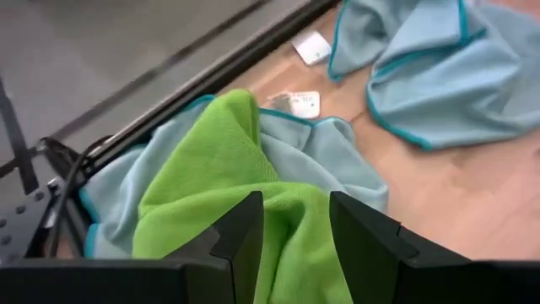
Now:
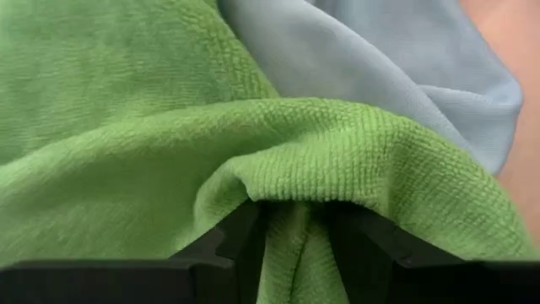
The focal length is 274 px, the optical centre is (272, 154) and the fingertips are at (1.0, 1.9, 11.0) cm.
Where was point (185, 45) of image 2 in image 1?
[246, 159]
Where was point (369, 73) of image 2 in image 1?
[319, 177]
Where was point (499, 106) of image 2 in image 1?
[374, 191]
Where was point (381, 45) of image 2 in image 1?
[329, 166]
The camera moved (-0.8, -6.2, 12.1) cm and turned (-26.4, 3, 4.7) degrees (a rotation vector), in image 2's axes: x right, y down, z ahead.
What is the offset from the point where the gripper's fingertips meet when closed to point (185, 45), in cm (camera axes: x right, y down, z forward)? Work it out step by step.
Same point in image 1: (246, 159)
Lens distortion: small
Corrected for the turn = (246, 159) rotated by (26.4, -3, -4.7) degrees = (223, 27)
Shift in x = 223 − 185 = 38 px
Pixels from centre = 223 − 272 = -49 px
Depth = (focal length × move right − pixels from centre × move ahead) / shift = (274 × (-0.8) − (-49) × 12.1) / 38 = (-219.2 − (-592.9)) / 38 = 373.7 / 38 = 9.8 cm
Right of the camera = (x − centre x) × depth / focal length = (185 − 272) × 9.8 / 274 = -3.1 cm
Down from the camera = (y − centre y) × depth / focal length = (45 − 154) × 9.8 / 274 = -3.9 cm
Offset = (right, down, depth) − fingertips = (-3.1, -3.9, 9.8) − (1.0, 1.9, 11.0) = (-4.1, -5.8, -1.2) cm
Would closing now pinch that exact spot? no
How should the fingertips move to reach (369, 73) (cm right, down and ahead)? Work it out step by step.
Same point in image 1: (319, 177)
Lens distortion: small
Corrected for the turn = (319, 177) rotated by (26.4, -3, -4.7) degrees = (303, 42)
Shift in x = 303 − 369 = -66 px
Pixels from centre = 303 − 272 = 31 px
Depth = (focal length × move right − pixels from centre × move ahead) / shift = (274 × (-0.8) − 31 × 12.1) / (-66) = (-219.2 − 375.1) / (-66) = -594.3 / (-66) = 9.0 cm
Right of the camera = (x − centre x) × depth / focal length = (369 − 272) × 9.0 / 274 = 3.2 cm
Down from the camera = (y − centre y) × depth / focal length = (73 − 154) × 9.0 / 274 = -2.7 cm
Offset = (right, down, depth) − fingertips = (3.2, -2.7, 9.0) − (1.0, 1.9, 11.0) = (2.2, -4.6, -2.0) cm
Would closing now pinch that exact spot? no
